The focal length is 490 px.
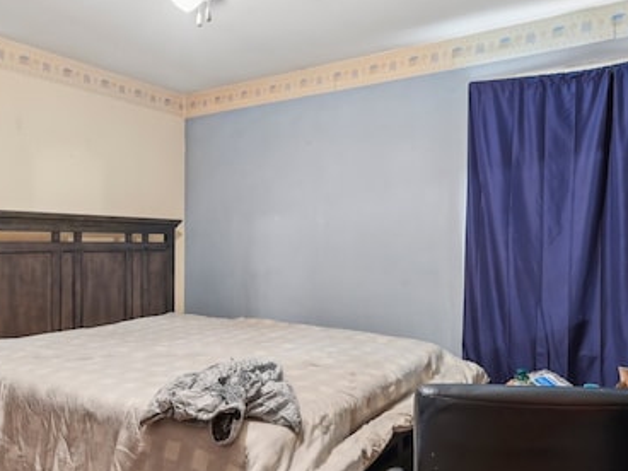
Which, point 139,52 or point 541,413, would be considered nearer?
point 541,413

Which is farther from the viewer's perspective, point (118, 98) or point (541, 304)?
point (118, 98)

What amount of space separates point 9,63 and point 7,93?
0.60 ft

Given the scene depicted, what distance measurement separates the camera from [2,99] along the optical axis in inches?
124

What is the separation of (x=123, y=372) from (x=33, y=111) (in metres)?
2.08

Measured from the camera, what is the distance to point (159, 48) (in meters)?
3.30

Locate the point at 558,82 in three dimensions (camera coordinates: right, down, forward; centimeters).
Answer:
(136, -84, 269)

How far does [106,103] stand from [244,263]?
1.58 metres

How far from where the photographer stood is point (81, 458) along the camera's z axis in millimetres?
1827

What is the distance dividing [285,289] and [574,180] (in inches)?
82.9

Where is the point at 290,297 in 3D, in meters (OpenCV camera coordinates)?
(-0.17, 0.48, 3.73)

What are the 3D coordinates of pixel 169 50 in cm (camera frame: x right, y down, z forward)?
(-96, -123, 333)

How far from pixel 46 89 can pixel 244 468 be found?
9.78ft

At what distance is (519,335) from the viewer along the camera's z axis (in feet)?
9.11

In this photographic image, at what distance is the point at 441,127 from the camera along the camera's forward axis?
314cm

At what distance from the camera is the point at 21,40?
3.16 meters

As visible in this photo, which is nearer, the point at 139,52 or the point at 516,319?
the point at 516,319

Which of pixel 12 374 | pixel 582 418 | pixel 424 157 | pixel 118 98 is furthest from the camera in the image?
pixel 118 98

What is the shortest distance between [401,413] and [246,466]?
792 mm

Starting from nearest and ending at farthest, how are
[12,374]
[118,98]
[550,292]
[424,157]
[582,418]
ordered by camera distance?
[582,418], [12,374], [550,292], [424,157], [118,98]

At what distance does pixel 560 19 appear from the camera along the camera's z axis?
2734 millimetres

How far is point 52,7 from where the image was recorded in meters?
2.72

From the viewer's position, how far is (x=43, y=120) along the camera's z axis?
3349 millimetres
